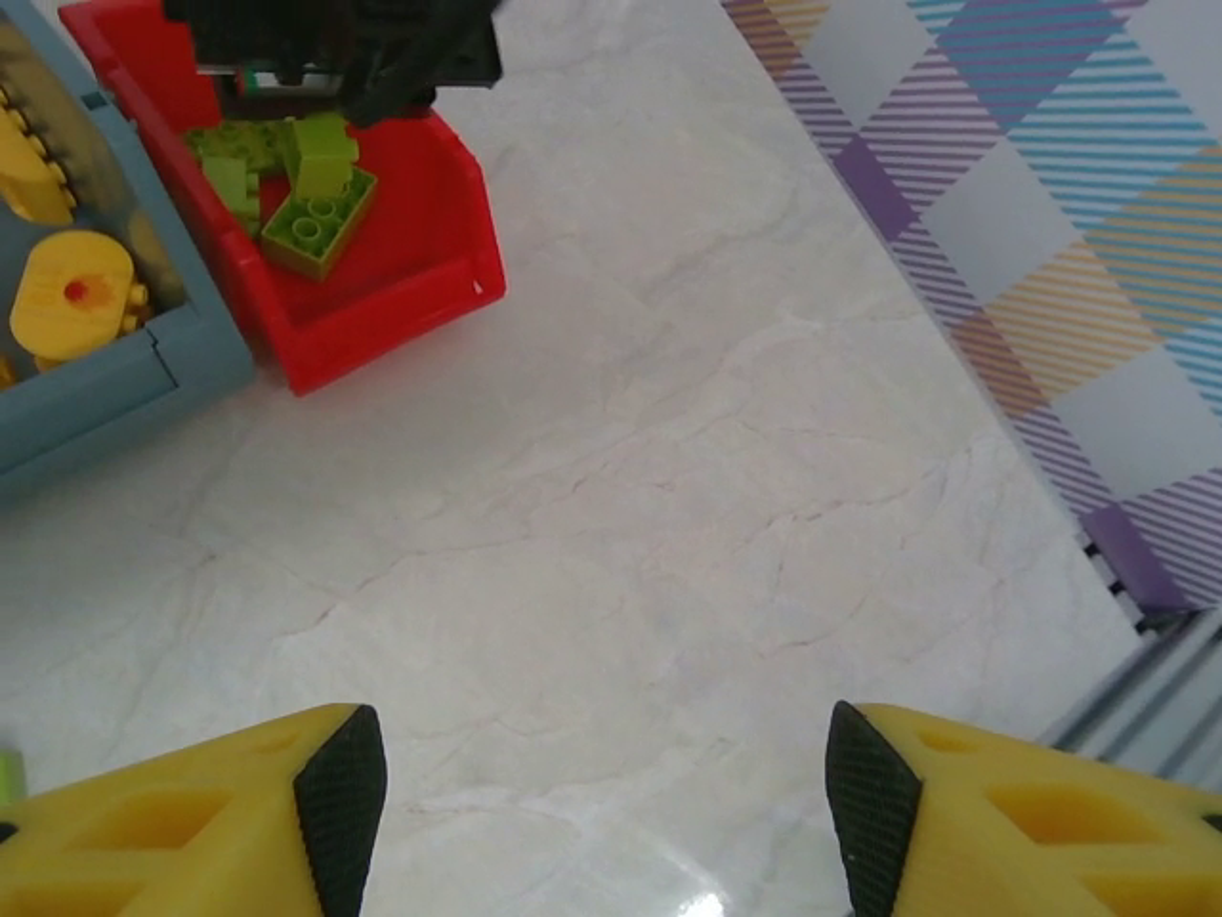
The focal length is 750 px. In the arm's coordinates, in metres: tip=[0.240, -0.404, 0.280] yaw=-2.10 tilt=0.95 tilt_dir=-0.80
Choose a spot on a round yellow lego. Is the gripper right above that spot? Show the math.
Round yellow lego: pixel (79, 295)
Spot straight below the gripper: (391, 797)
Gap right in the picture ~ -0.153 m
Gap up in the picture ~ 0.190 m
Picture right, in the arm's axes = (cos(yaw), sin(yaw)) = (cos(-2.10), sin(-2.10)) = (-0.505, -0.863)
Picture up, in the arm's axes = (-sin(yaw), cos(yaw)) = (0.863, -0.505)
Move = gap right * picture right + gap up * picture up = -0.153 * (-0.505, -0.863) + 0.190 * (0.863, -0.505) = (0.241, 0.036) m
Target = tip + move = (0.240, -0.404) + (0.241, 0.036) = (0.481, -0.368) m
Length of the move = sqrt(0.241**2 + 0.036**2) = 0.244 m
Lined up (within 0.02 m)? 0.244 >= 0.02, so no
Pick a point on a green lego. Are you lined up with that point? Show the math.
Green lego: pixel (308, 234)
Spot straight below the gripper: (391, 797)
Gap right in the picture ~ -0.071 m
Gap up in the picture ~ 0.258 m
Picture right, in the arm's axes = (cos(yaw), sin(yaw)) = (cos(-2.10), sin(-2.10)) = (-0.505, -0.863)
Picture up, in the arm's axes = (-sin(yaw), cos(yaw)) = (0.863, -0.505)
Move = gap right * picture right + gap up * picture up = -0.071 * (-0.505, -0.863) + 0.258 * (0.863, -0.505) = (0.259, -0.069) m
Target = tip + move = (0.240, -0.404) + (0.259, -0.069) = (0.499, -0.473) m
Length of the move = sqrt(0.259**2 + (-0.069)**2) = 0.268 m
Lined up (within 0.02 m)? 0.268 >= 0.02, so no
